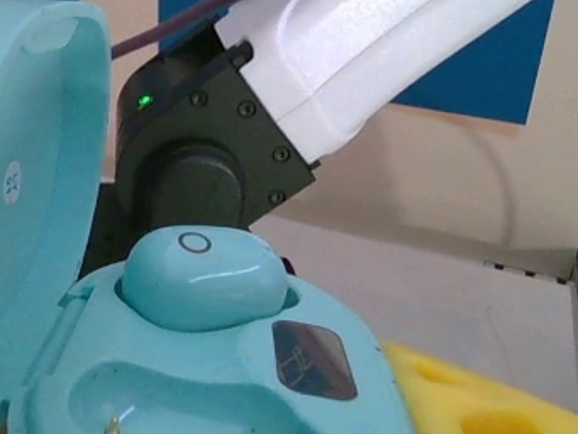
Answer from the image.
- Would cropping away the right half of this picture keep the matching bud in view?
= yes
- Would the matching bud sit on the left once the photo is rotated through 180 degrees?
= no
